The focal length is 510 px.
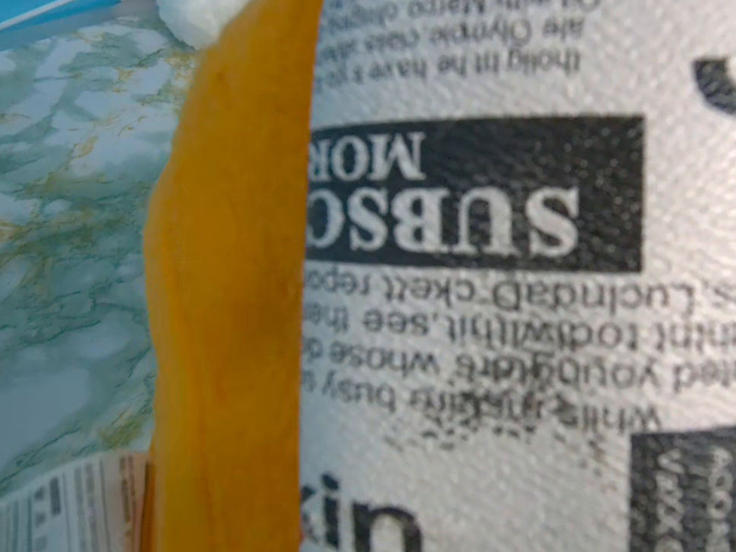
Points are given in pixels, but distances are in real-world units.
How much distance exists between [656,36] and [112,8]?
60.6 cm

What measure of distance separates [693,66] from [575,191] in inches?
0.77

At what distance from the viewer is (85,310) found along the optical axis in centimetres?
38.6

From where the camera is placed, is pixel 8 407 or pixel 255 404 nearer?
pixel 255 404

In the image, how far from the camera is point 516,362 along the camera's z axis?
0.195 ft

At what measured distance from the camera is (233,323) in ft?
0.33

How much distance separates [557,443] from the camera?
5.8 cm

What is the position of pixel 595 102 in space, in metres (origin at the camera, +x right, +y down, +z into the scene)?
(0.027, -0.019, 0.056)

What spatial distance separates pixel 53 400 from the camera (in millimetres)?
351

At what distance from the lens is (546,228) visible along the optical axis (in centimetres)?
5.8

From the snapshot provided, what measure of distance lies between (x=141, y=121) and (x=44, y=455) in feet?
0.84

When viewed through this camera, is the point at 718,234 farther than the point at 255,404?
No

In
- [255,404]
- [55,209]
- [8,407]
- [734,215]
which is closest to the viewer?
[734,215]

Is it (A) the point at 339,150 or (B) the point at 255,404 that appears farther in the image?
(B) the point at 255,404

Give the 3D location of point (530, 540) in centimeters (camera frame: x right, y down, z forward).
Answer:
(2.0, 3.1, 6.0)

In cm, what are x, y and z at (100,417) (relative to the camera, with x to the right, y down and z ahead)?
(-14.9, 7.8, 35.0)

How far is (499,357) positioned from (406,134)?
0.03m

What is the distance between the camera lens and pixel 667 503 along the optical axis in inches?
2.19

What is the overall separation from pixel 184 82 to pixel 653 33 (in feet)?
1.70

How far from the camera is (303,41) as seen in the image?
0.271 ft

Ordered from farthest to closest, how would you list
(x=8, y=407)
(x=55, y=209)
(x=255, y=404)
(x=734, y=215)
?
1. (x=55, y=209)
2. (x=8, y=407)
3. (x=255, y=404)
4. (x=734, y=215)

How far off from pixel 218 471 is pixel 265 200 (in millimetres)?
49

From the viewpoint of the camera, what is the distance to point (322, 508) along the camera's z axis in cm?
7.1
